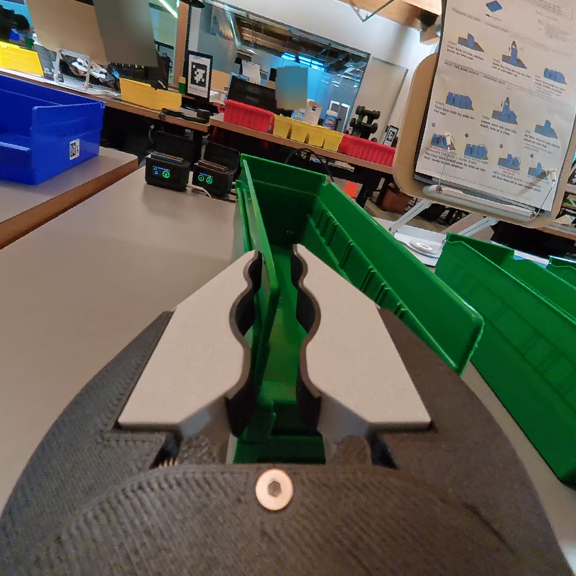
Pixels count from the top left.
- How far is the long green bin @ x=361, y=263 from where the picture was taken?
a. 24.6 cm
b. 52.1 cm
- a
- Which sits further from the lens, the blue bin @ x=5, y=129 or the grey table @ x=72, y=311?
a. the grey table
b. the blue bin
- b
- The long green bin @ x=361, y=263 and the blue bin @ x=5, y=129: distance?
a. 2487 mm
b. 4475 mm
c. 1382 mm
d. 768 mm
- d
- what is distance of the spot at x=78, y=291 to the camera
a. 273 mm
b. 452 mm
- a
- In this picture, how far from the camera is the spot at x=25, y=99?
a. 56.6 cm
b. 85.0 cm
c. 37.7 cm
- a
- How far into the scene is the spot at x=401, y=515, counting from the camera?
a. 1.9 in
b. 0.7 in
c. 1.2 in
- a
